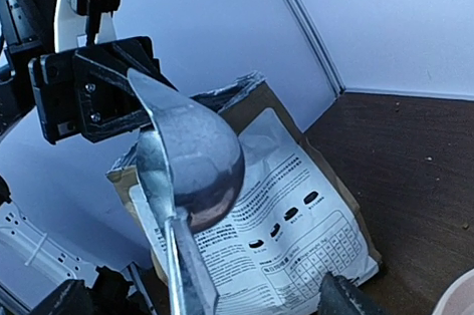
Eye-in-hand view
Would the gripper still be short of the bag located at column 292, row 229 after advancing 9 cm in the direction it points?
yes
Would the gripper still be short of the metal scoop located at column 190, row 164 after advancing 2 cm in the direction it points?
yes
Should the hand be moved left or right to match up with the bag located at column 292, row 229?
right
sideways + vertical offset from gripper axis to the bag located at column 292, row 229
right by 10.0 cm, then down by 16.4 cm
